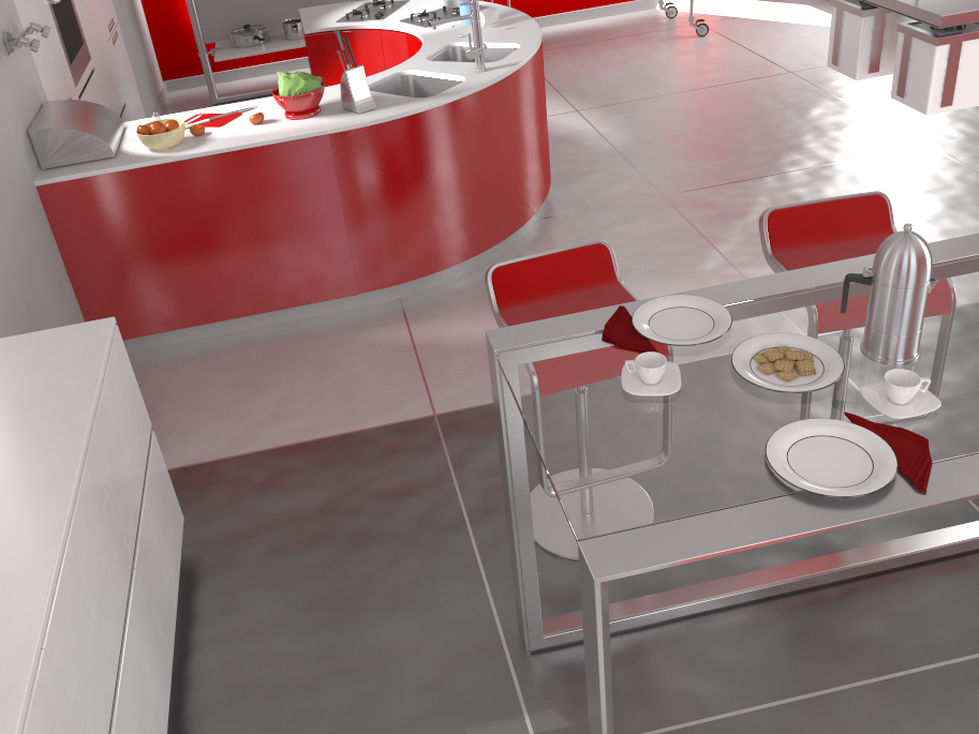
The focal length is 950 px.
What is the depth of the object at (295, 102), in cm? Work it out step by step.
Edges: (271, 94), (323, 95)
Actual size ≈ 22.2 cm
Size in pixels = √((323 - 271)² + (95 - 94)²) = 52 px
Depth = focal length · actual size / size in pixels = 950 · 22.2 / 52 = 405.6 cm
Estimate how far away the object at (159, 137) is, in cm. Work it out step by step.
Edges: (138, 137), (185, 127)
Actual size ≈ 20.1 cm
Size in pixels = √((185 - 138)² + (137 - 127)²) = 48 px
Depth = focal length · actual size / size in pixels = 950 · 20.1 / 48 = 397.8 cm
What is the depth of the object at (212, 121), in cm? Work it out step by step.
Edges: (185, 121), (240, 115)
Actual size ≈ 24.4 cm
Size in pixels = √((240 - 185)² + (121 - 115)²) = 55 px
Depth = focal length · actual size / size in pixels = 950 · 24.4 / 55 = 421.5 cm
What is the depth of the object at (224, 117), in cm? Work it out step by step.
Edges: (186, 118), (254, 109)
Actual size ≈ 30.7 cm
Size in pixels = √((254 - 186)² + (118 - 109)²) = 69 px
Depth = focal length · actual size / size in pixels = 950 · 30.7 / 69 = 422.7 cm
